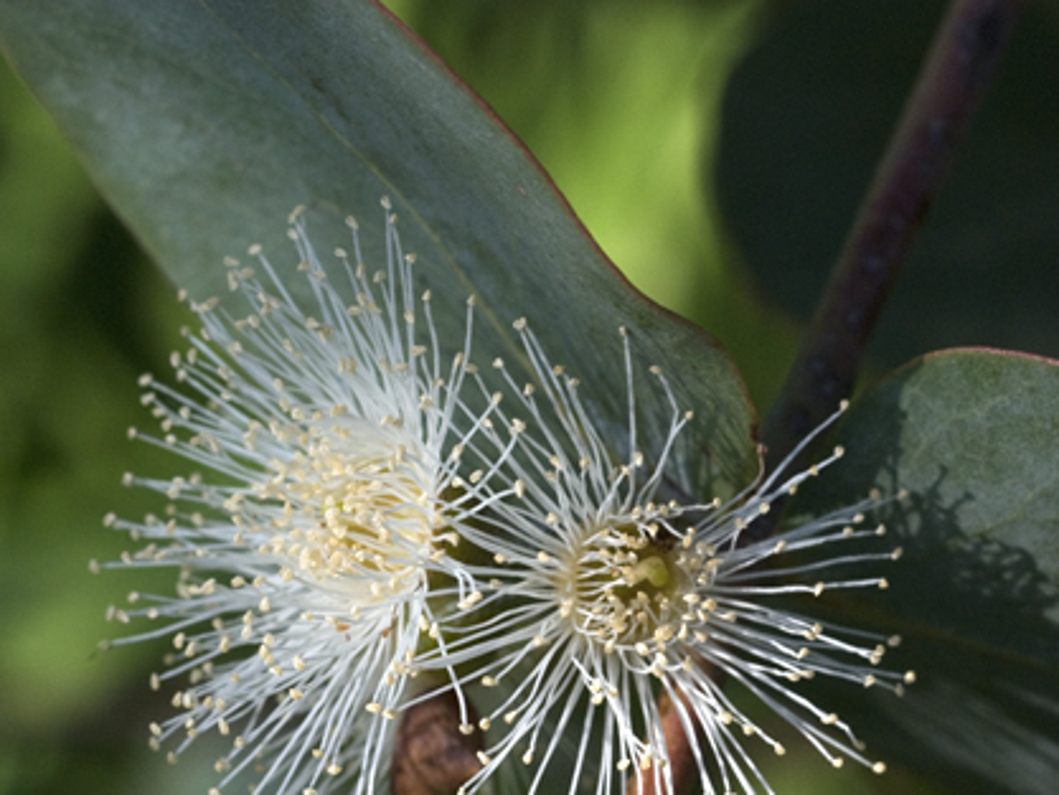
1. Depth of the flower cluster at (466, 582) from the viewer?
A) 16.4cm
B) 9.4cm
B) 9.4cm
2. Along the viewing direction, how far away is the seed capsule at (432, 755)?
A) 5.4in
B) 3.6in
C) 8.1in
B) 3.6in
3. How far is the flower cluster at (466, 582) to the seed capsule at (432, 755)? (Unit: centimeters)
0.8cm.
